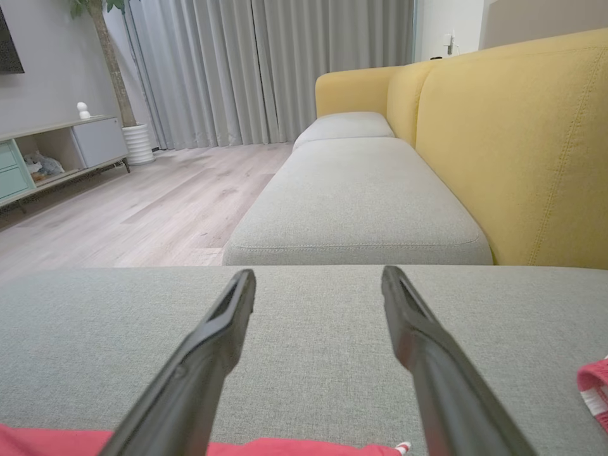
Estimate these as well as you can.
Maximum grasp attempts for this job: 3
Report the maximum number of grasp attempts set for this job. 3 attempts
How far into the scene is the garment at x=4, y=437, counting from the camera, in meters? 0.22
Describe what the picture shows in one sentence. A gripper is held over a grey sofa seat with a yellow backrest and pieces of red fabric on it, in a room with grey curtains, a wooden floor, a low cabinet and a potted plant.
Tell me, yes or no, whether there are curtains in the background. Yes
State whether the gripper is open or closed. Open
